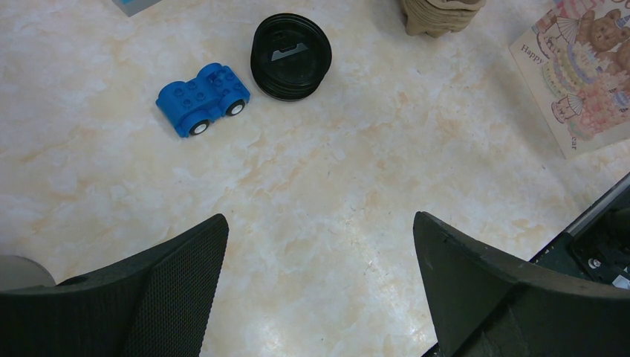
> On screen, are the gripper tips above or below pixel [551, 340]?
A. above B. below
A. above
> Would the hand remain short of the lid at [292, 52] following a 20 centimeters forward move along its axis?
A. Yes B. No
A. Yes
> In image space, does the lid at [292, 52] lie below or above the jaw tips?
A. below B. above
B. above
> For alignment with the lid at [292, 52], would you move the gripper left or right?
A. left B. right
A. left
